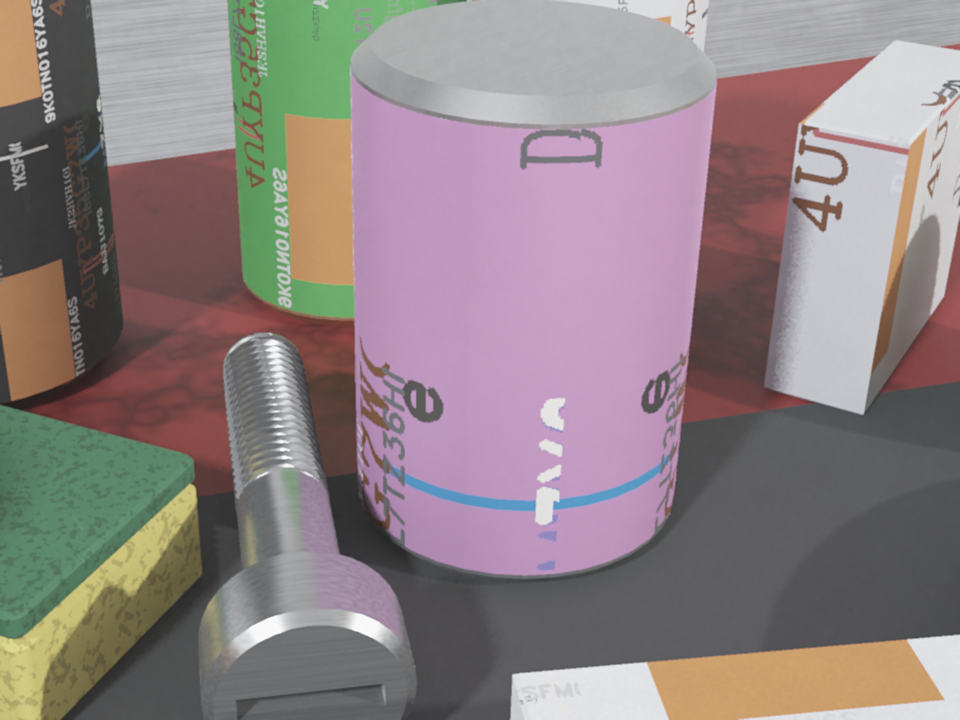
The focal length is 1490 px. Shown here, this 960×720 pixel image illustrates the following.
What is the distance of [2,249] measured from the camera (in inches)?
14.08

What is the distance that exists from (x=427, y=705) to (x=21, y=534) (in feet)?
0.276

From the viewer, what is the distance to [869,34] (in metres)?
0.919

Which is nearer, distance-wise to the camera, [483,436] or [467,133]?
[467,133]

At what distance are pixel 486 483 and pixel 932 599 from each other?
101 mm

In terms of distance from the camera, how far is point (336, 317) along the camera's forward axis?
0.423m

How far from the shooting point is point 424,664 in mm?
300

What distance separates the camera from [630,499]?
319mm

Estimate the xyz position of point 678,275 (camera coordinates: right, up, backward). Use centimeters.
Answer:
(4.0, 1.7, -30.2)

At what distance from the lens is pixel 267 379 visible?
343 millimetres

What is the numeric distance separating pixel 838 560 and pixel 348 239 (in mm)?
160

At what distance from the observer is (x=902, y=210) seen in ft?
1.201

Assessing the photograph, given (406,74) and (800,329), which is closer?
(406,74)

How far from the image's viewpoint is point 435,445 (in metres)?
0.308

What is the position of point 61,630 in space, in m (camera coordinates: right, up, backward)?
(-0.077, -0.050, -0.274)

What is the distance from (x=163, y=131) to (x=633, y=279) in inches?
19.51

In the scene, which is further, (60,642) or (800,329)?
(800,329)

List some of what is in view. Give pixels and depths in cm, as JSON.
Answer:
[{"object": "can", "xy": [524, 279], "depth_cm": 28.5}]
